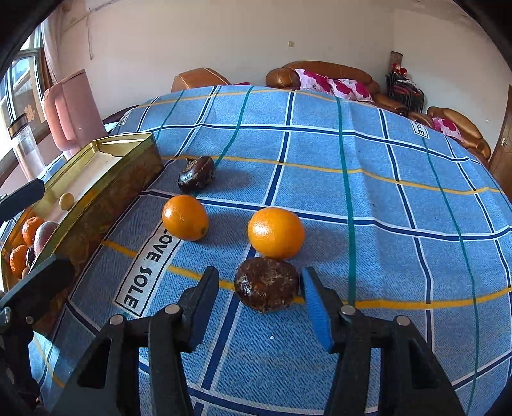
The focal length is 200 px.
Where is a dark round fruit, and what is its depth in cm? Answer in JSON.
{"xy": [265, 283], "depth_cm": 10.8}
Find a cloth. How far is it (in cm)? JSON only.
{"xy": [280, 146], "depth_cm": 25.4}
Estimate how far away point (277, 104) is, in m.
0.271
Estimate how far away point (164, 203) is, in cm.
19.2
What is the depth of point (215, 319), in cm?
11.5
